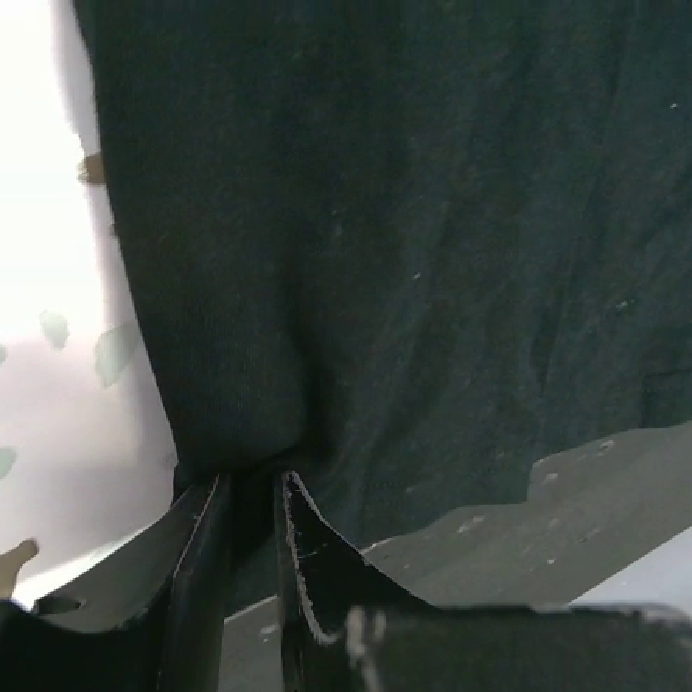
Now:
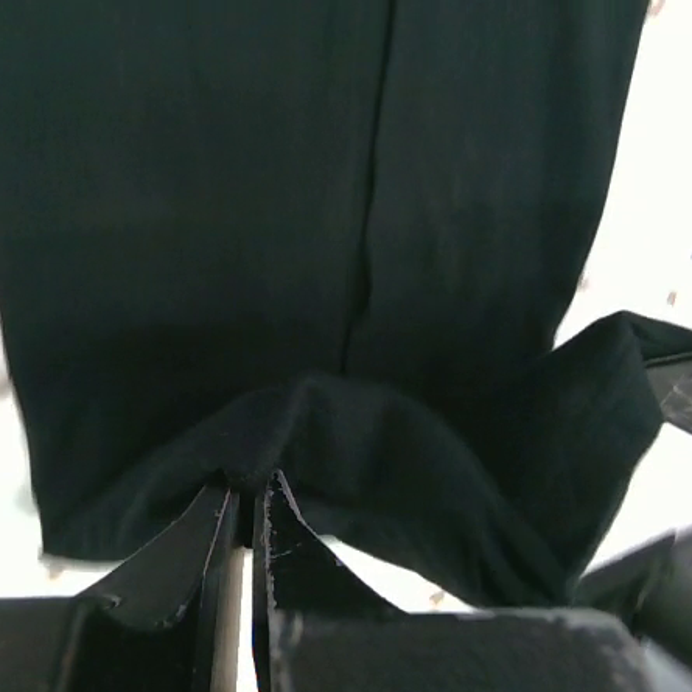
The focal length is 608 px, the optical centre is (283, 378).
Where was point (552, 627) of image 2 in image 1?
on the gripper
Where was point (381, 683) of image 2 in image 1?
on the gripper
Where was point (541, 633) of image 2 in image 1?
on the gripper
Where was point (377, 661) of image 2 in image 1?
on the gripper
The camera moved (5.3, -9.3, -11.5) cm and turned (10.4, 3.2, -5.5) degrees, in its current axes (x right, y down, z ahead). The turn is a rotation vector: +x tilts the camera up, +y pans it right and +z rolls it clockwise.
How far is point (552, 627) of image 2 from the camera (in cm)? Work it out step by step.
In image 1: it moves with the camera, so can't triangulate
Estimated depth ≈ 3.3 cm
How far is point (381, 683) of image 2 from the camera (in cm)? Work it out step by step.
In image 1: it moves with the camera, so can't triangulate
Estimated depth ≈ 3.1 cm
